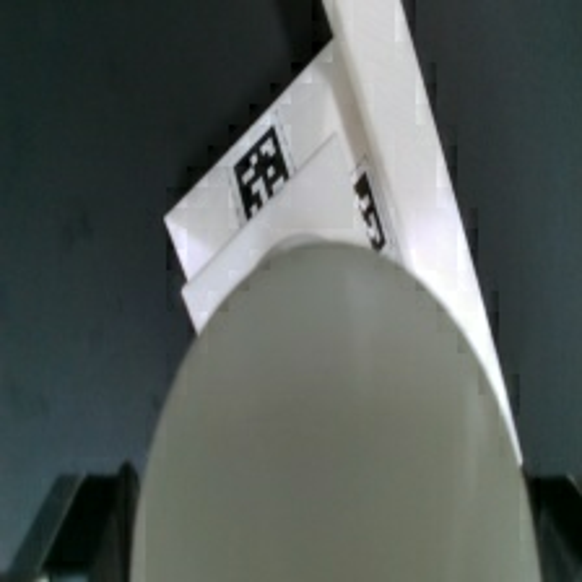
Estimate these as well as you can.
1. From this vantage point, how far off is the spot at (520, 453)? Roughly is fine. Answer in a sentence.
The depth of the spot at (520, 453) is 8 inches.
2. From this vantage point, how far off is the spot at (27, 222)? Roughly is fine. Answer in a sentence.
The depth of the spot at (27, 222) is 7 inches.
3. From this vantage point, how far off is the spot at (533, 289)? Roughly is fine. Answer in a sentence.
The depth of the spot at (533, 289) is 8 inches.
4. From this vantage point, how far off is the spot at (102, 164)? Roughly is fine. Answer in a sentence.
The depth of the spot at (102, 164) is 7 inches.
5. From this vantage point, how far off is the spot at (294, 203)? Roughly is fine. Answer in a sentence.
The depth of the spot at (294, 203) is 5 inches.
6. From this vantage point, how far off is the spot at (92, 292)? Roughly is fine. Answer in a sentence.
The depth of the spot at (92, 292) is 8 inches.
